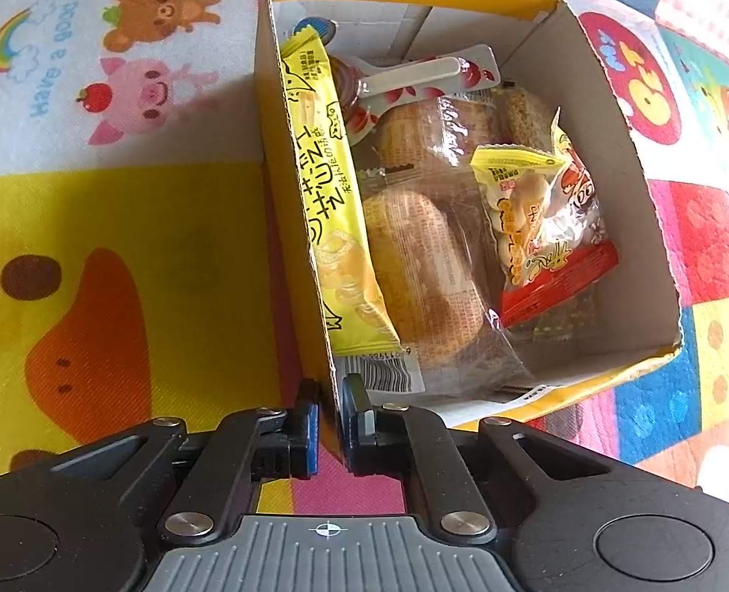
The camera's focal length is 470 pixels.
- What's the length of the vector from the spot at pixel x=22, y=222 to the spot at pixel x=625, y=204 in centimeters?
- 28.0 centimetres.
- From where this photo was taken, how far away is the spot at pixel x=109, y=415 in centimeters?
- 17.6 centimetres.
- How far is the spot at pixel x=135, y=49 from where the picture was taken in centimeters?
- 20.5 centimetres.
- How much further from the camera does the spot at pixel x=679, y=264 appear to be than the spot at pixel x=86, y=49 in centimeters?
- 9.6 centimetres.
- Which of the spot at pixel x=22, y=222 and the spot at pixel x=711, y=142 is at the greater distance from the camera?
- The spot at pixel x=711, y=142.
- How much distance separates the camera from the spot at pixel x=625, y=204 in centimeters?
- 19.3 centimetres.
